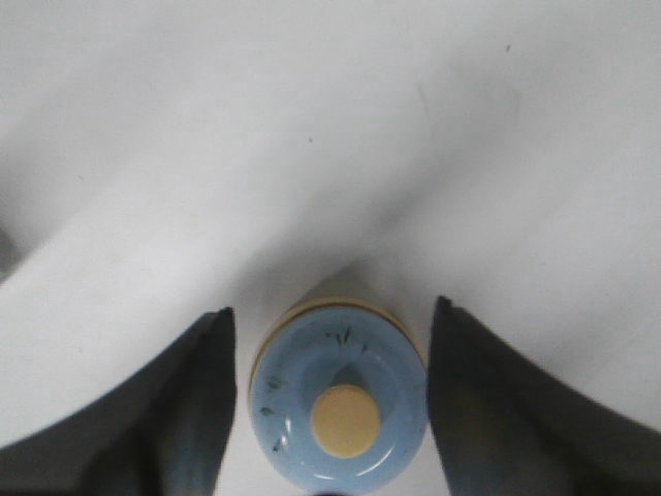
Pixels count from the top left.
Q1. How much is the distance from pixel [6, 130] to the bell located at [339, 408]?
A1. 0.154 meters

Q2. Find the depth of the bell located at [339, 408].
A2. 0.142 meters

Q3. Which sits closer to the camera, pixel [190, 298] or pixel [168, 430], in this frame?
A3. Pixel [168, 430]

Q4. Find the real distance, not the image one, between pixel [190, 298] and pixel [168, 430].
A4. 0.105 meters

Q5. Is pixel [462, 56] or is pixel [304, 362] the farther one from the camera?
A5. Pixel [462, 56]

Q6. what depth is pixel [451, 284] at
A6. 0.185 meters

